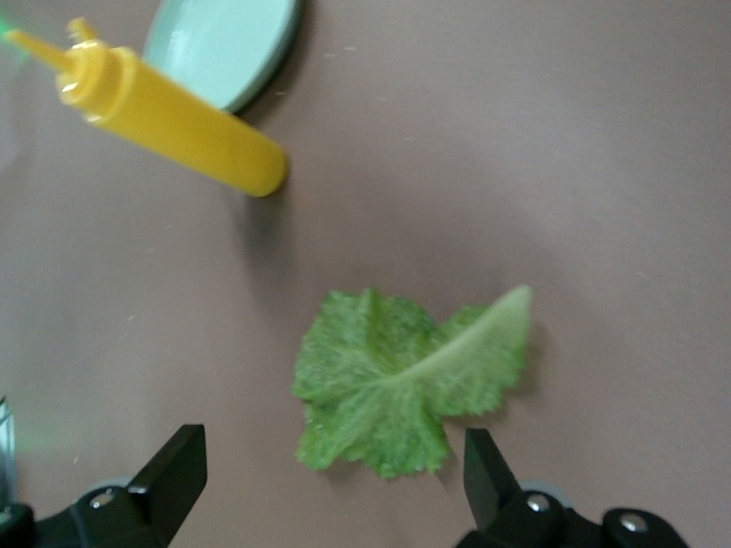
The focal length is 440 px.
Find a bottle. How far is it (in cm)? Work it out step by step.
Location: (122, 96)
Edges: (124, 137), (163, 77)
Size in pixels = sqrt((163 - 124)**2 + (137 - 77)**2) = 72 px
Real size ~ 4.3 cm
Distance from the camera = focal length * real size / size in pixels = 440 * 4.3 / 72 = 26.3 cm
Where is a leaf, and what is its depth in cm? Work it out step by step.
Location: (382, 373)
Edges: (411, 301), (413, 472)
Size in pixels = sqrt((413 - 411)**2 + (472 - 301)**2) = 171 px
Real size ~ 10.0 cm
Distance from the camera = focal length * real size / size in pixels = 440 * 10.0 / 171 = 25.7 cm
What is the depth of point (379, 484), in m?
0.266
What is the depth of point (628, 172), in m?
0.228
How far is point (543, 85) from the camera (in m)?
0.260
